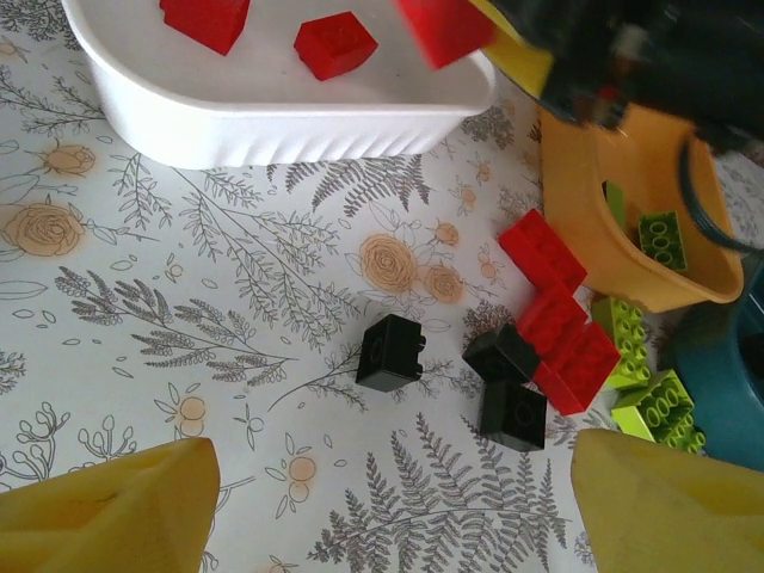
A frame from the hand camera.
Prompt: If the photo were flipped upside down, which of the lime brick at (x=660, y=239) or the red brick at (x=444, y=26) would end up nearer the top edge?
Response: the lime brick

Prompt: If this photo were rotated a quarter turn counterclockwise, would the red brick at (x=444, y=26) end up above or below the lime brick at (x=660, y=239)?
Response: below

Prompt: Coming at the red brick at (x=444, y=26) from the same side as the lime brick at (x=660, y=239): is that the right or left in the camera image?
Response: right

